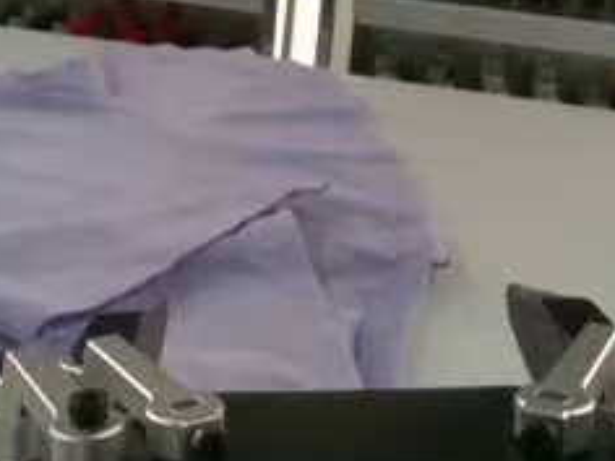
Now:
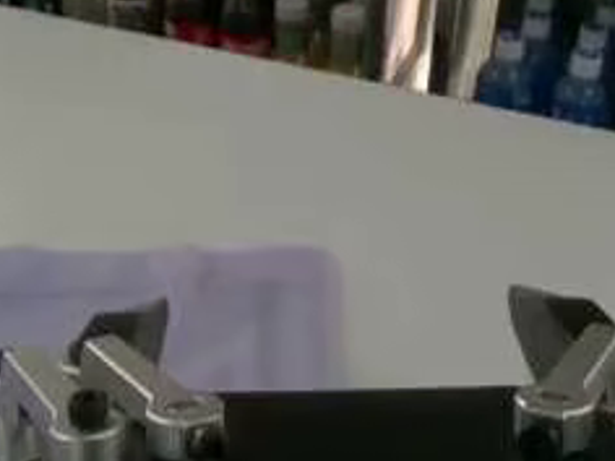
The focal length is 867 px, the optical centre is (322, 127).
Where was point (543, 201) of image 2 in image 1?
[454, 127]
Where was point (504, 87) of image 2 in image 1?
hidden
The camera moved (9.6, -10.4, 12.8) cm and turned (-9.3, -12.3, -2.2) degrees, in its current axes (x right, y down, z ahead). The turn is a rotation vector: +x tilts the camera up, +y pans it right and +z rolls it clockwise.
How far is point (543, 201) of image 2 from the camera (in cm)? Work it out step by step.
In image 1: (454, 127)
Lens distortion: small
Without the rotation = (454, 127) rotated by (9.3, 12.3, 2.2) degrees = (660, -10)
Shift in y = -10 - 201 = -211 px
Pixels from centre = -10 - 127 = -137 px
Depth = (focal length * move down - pixels from centre * move ahead) / shift = (867 * (-10.4) - (-137) * 12.8) / (-211) = (-9016.8 - (-1753.6)) / (-211) = -7263.2 / (-211) = 34.4 cm
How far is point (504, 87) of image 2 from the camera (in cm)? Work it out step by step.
In image 1: hidden, so can't triangulate
Depth by eye ~ 91.3 cm
